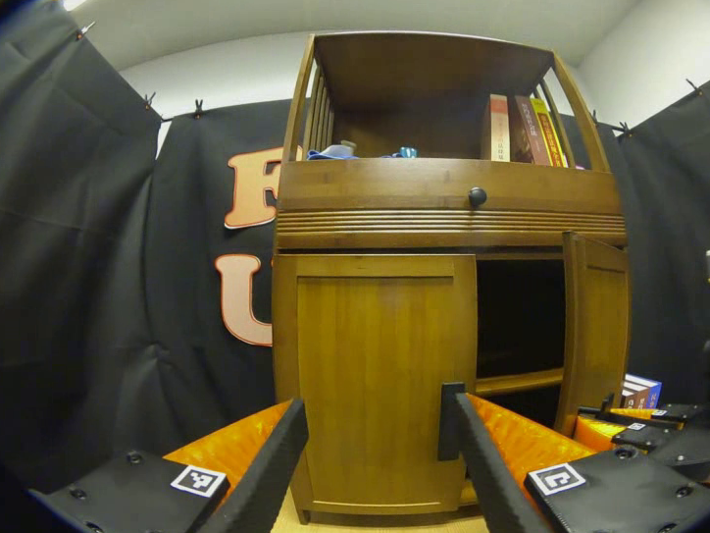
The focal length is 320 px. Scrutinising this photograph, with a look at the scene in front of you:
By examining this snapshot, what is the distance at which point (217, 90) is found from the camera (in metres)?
1.580

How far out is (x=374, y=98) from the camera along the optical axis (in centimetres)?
78.5

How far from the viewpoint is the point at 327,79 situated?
0.710 m

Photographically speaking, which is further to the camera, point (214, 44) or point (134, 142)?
point (214, 44)

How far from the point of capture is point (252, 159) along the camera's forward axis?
3.281 ft

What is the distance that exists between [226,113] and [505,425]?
1365 mm

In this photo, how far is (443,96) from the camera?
29.12 inches

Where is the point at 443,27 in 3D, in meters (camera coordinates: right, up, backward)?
(0.570, 1.875, -1.505)

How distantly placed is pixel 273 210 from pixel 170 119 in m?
0.753

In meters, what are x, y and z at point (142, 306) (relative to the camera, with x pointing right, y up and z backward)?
(-0.700, -0.153, -0.855)

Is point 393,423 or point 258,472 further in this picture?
point 393,423

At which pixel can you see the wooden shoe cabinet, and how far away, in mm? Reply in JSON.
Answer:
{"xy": [440, 225], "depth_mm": 418}

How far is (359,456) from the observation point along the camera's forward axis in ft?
1.280

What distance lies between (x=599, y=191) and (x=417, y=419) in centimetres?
50.5

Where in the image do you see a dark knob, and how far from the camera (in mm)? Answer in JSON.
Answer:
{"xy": [477, 196], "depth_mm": 405}

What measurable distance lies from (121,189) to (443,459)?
45.38 inches

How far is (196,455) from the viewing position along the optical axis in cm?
8.4

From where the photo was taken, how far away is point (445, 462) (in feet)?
1.245
